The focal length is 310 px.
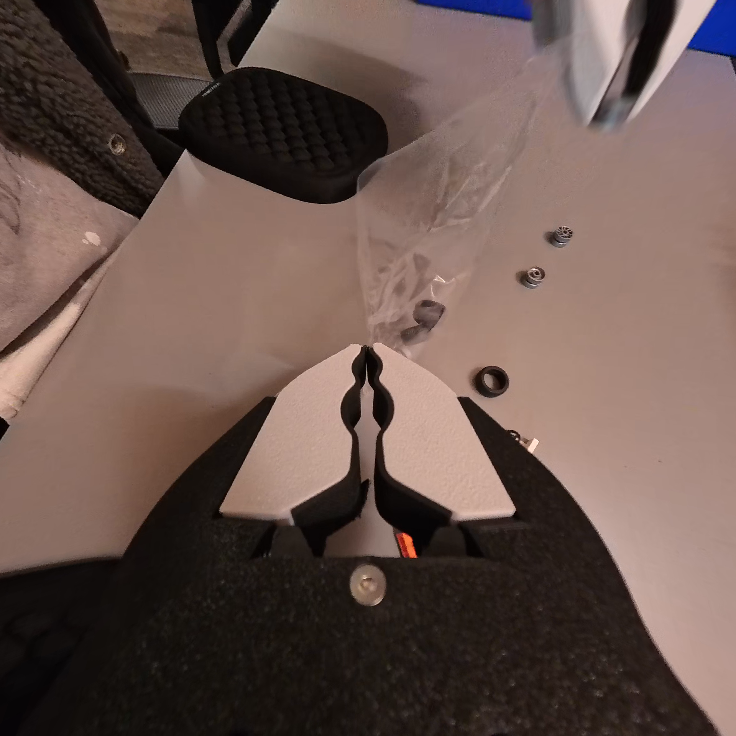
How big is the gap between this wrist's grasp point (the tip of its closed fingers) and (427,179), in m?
0.183

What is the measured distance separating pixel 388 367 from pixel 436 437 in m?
0.036

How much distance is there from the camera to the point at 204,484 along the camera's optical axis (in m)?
0.069

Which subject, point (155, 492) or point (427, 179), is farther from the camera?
point (427, 179)

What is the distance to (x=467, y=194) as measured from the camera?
0.191 m

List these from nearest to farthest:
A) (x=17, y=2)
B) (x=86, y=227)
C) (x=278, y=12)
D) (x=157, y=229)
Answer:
(x=17, y=2)
(x=86, y=227)
(x=157, y=229)
(x=278, y=12)

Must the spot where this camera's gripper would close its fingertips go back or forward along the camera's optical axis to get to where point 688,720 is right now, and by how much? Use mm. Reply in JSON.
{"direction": "back", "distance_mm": 104}

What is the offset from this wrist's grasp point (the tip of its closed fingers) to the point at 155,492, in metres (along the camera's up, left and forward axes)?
(-0.082, 0.126, 0.039)

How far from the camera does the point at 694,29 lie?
0.431ft

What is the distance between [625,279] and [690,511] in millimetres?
174

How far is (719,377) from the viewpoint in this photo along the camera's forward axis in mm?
225

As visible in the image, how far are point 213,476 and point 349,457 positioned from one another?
0.031 meters

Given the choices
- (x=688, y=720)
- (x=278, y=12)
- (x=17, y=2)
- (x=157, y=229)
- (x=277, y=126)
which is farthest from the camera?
(x=278, y=12)

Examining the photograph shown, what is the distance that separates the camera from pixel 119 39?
157.2 cm

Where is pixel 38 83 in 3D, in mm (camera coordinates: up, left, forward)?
(159, 185, 173)

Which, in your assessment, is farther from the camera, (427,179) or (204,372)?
(427,179)

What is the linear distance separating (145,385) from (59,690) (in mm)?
198

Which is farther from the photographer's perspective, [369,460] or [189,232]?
[189,232]

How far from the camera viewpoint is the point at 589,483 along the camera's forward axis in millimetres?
195

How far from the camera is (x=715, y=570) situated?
180mm

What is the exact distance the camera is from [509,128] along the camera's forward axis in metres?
0.311

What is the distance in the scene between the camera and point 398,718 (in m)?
0.038

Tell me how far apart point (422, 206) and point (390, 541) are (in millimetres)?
262

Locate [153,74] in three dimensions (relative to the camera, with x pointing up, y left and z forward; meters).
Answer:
(0.360, 0.263, 0.380)

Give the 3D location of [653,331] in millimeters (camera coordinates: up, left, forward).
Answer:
(28, -219, 237)

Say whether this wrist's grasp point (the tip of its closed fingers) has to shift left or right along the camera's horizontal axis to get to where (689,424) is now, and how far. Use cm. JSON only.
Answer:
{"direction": "right", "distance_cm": 22.0}

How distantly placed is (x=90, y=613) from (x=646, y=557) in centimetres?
29.7
